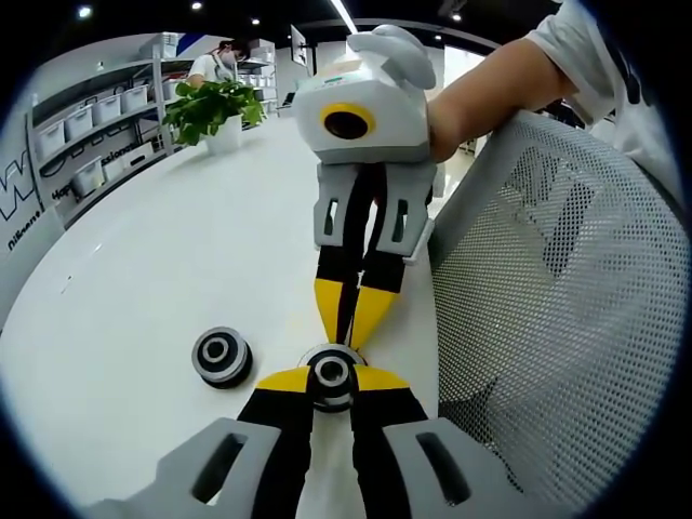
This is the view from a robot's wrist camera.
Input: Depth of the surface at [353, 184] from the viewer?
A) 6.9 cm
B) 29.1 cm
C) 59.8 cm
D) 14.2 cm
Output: D) 14.2 cm
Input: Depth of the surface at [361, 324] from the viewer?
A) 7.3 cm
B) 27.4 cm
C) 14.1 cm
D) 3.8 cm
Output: C) 14.1 cm
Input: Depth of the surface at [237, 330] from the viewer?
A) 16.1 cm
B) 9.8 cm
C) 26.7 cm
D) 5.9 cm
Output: A) 16.1 cm
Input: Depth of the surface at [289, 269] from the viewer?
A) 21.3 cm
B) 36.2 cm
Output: A) 21.3 cm
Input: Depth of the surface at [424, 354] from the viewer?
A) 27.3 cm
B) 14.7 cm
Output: B) 14.7 cm
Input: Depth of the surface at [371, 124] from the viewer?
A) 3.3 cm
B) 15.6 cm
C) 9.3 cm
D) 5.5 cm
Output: C) 9.3 cm
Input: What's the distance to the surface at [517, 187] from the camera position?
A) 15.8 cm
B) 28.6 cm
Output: A) 15.8 cm
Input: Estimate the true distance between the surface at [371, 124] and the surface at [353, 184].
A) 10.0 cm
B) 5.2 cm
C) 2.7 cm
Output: B) 5.2 cm
